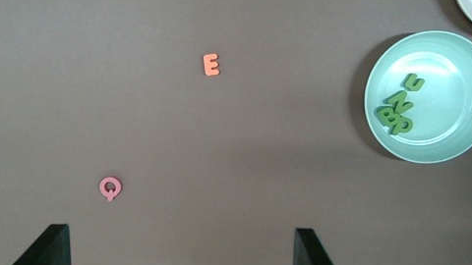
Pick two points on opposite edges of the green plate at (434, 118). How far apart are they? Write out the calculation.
True size ≈ 19.6 cm
Edges: (431, 31), (431, 162)
Apparent size = 162 − 31 = 131 px
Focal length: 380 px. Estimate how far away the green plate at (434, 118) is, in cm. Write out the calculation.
Distance = focal length × true size / apparent size = 380 × 19.6 / 131 = 56.9 cm
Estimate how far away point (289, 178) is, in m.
0.601
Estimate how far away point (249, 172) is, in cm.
59.9
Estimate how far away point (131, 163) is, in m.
0.597
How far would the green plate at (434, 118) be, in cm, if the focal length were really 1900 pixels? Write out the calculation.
Distance = focal length × true size / apparent size = 1900 × 19.6 / 131 = 284.3 cm
